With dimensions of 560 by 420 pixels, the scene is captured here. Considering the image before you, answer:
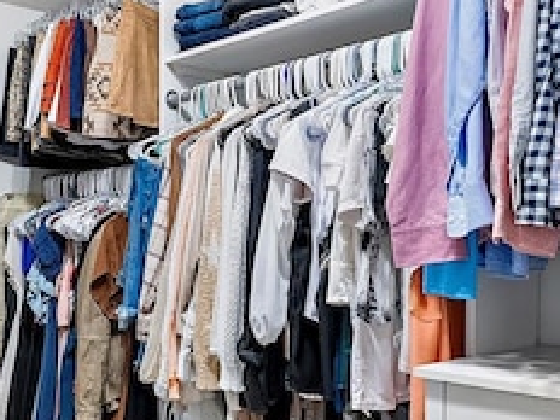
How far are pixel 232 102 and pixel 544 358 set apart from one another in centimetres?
89

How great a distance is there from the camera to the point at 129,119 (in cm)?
194

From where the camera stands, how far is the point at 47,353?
1.95 metres

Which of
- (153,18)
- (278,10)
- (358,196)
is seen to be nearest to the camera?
(358,196)

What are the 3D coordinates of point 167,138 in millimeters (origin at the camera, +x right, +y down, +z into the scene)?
(-285, -178, 1754)

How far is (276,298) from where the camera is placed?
1.42 metres

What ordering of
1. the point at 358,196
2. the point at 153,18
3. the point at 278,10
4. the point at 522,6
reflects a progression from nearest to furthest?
the point at 522,6
the point at 358,196
the point at 278,10
the point at 153,18

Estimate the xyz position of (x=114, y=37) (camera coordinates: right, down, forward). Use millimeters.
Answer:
(-463, -484, 1931)

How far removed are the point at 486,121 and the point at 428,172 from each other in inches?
4.7

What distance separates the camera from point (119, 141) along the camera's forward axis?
200 cm

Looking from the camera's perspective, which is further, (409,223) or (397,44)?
(397,44)

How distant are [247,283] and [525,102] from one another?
635mm

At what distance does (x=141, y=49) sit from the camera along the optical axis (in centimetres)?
196

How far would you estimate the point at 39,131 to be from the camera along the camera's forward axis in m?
2.00

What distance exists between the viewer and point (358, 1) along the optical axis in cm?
153

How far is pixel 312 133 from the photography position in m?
1.43

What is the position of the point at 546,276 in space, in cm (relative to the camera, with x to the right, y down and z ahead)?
(49, 13, 157)

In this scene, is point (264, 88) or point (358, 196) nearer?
point (358, 196)

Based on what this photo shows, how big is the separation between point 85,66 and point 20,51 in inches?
12.3

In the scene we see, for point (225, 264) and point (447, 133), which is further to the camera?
point (225, 264)

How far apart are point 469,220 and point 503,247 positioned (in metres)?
0.11

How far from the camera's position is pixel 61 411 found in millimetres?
1909

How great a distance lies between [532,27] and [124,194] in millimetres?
1318
